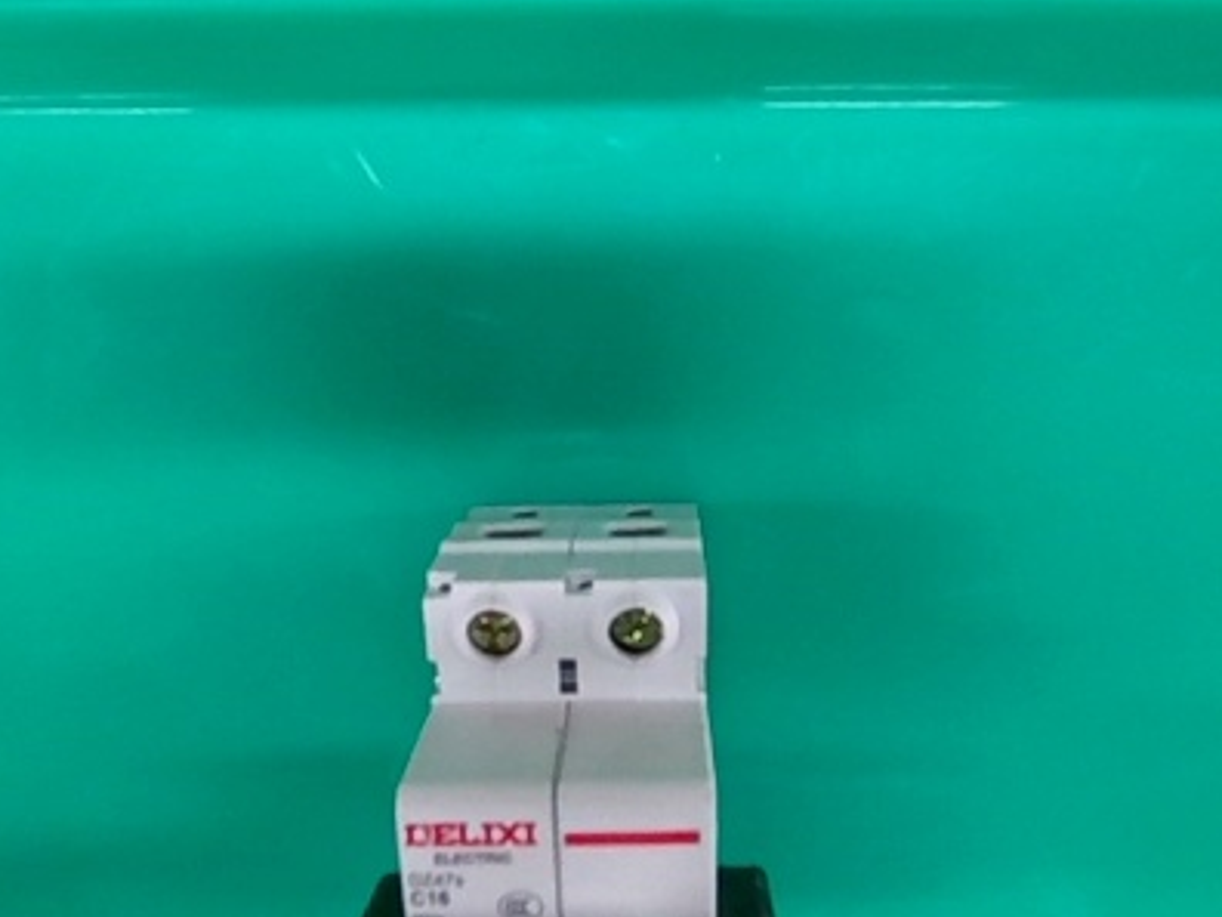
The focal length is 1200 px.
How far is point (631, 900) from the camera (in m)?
0.135
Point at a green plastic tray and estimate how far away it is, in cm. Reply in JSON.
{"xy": [1097, 276], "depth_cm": 17.9}
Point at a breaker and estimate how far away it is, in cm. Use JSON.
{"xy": [556, 804], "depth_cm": 13.4}
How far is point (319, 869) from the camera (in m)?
0.210
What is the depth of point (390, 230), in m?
0.179
